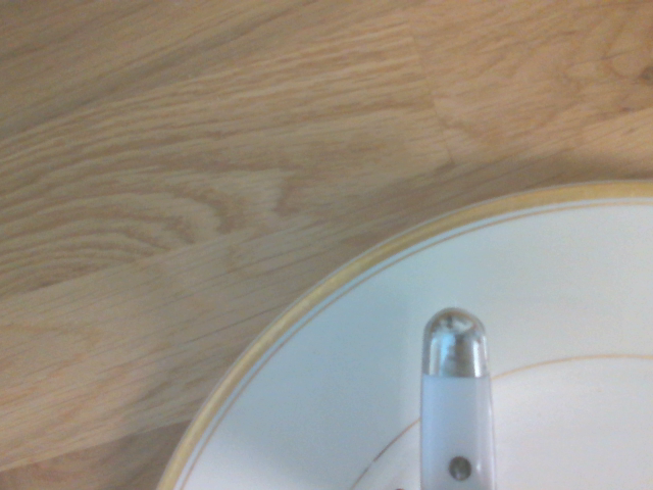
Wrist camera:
Q: Give the range difference of pixel (212, 81) relative to pixel (390, 377). Use cm.
A: 4 centimeters.
Q: I'd like the distance from the camera to pixel (449, 91). Use cm.
A: 19 centimeters.
Q: Nearer to camera: pixel (244, 23), or pixel (372, 348)?
A: Pixel (372, 348).
Q: Estimate the camera's range to pixel (491, 157). Use cm.
A: 19 centimeters.
Q: What distance is there between pixel (244, 23) and pixel (390, 377), in cm?
A: 12 centimeters.
Q: how far is pixel (82, 39) from pixel (449, 91) in real life
Use cm.
A: 12 centimeters.
Q: From where this photo was taken, how far away is pixel (82, 39), in cm?
A: 21 centimeters.
